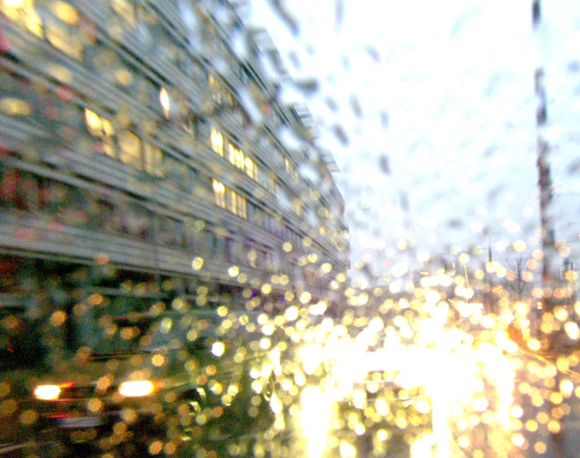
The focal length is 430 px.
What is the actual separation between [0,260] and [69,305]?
323 cm

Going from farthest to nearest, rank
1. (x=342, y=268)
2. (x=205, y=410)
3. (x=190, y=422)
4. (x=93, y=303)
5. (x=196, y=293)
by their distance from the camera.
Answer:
(x=342, y=268) → (x=196, y=293) → (x=93, y=303) → (x=205, y=410) → (x=190, y=422)

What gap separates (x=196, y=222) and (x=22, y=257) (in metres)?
9.68

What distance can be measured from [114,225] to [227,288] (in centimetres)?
1133

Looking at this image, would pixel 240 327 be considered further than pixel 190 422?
Yes

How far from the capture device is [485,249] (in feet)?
138

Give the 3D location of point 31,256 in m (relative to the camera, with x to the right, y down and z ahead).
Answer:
(-8.69, 1.14, 16.72)

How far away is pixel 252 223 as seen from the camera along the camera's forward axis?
32.0 metres

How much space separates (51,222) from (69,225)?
0.84 metres

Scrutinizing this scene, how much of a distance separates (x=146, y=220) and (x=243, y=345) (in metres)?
15.6

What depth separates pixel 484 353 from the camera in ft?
47.8

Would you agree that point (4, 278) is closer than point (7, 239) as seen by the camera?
No

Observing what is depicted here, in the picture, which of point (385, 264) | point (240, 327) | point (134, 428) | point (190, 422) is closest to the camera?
point (134, 428)

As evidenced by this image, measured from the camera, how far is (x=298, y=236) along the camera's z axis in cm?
4327

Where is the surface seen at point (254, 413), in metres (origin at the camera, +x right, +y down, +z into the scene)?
(-0.71, 3.54, 8.01)

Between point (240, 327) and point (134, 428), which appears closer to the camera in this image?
point (134, 428)

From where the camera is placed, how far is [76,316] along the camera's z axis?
1830 centimetres

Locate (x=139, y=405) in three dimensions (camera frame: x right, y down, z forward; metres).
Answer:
(-1.83, 2.17, 5.35)

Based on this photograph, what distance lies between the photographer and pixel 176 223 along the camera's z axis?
24.7 m

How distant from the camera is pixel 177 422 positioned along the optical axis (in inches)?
216

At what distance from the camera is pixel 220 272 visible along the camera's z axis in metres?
26.8

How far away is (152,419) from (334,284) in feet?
180

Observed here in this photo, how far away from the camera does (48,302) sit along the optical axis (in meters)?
18.6
